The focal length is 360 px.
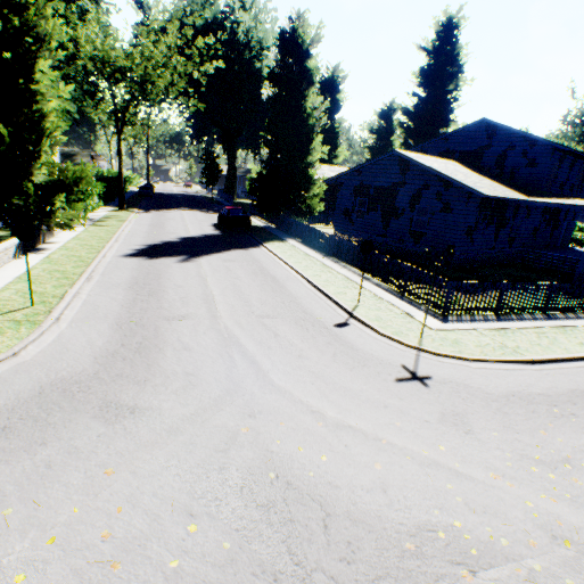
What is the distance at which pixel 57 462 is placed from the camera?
499cm

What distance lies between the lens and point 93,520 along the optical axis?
422cm

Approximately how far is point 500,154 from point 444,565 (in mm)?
31392

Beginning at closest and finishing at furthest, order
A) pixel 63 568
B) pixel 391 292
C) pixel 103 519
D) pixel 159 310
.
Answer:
pixel 63 568
pixel 103 519
pixel 159 310
pixel 391 292

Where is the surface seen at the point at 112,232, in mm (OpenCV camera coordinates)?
(-11133, -3635, 22256)

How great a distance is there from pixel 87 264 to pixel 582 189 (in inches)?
1502

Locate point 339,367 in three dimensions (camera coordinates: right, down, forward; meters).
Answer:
(1.12, 1.79, 8.66)

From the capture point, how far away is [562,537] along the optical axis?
4.78 m

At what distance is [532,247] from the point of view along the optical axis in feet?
95.4

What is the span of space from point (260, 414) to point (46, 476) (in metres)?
3.28

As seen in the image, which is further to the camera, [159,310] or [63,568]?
[159,310]

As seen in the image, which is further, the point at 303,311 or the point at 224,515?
the point at 303,311

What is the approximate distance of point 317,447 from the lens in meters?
5.89

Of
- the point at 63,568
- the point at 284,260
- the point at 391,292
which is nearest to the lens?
the point at 63,568

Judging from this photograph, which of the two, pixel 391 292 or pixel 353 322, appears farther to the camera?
pixel 391 292

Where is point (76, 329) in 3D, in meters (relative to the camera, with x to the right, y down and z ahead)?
(-5.52, 0.97, 9.15)

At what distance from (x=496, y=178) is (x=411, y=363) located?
24.4 metres

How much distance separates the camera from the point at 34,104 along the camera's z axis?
15664 mm

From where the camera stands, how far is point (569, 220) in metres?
32.5

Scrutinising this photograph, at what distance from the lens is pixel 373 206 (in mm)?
26046

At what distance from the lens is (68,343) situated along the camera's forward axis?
27.4 ft

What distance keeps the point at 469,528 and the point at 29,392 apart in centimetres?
740

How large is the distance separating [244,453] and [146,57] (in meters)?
37.3
